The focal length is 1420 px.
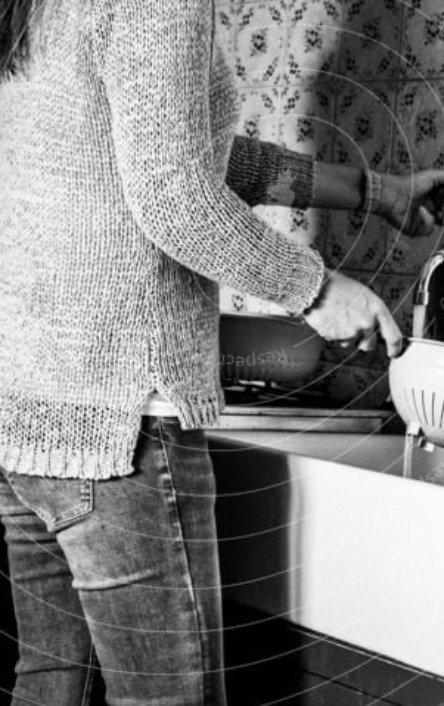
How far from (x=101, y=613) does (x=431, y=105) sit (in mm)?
735

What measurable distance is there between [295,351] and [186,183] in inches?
22.9

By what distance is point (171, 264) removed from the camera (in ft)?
3.23

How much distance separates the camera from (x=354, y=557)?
3.52 ft

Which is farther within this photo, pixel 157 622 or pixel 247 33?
pixel 247 33

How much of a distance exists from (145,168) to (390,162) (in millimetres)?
682

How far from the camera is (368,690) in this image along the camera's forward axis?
107 cm

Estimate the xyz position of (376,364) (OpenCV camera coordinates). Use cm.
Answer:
(17, 1, 157)

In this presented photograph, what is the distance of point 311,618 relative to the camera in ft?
3.63

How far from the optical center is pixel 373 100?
156cm

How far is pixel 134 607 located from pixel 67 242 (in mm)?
247

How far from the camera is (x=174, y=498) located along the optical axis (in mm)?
964

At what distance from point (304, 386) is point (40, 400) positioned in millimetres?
623

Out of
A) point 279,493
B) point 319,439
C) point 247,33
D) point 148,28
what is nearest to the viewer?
point 148,28

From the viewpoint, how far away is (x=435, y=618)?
1002 millimetres

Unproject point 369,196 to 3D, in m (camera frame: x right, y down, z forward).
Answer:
(0.14, -0.15, 1.38)

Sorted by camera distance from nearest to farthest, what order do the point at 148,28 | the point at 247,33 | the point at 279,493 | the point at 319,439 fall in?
the point at 148,28, the point at 279,493, the point at 319,439, the point at 247,33

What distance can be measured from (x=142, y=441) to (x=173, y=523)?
0.19ft

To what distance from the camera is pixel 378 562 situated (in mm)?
1051

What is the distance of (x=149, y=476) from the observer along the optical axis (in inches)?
37.8

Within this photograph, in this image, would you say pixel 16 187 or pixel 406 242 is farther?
pixel 406 242

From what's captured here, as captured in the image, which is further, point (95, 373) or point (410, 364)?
point (410, 364)

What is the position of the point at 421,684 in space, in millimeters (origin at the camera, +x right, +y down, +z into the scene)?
(141, 234, 1023)
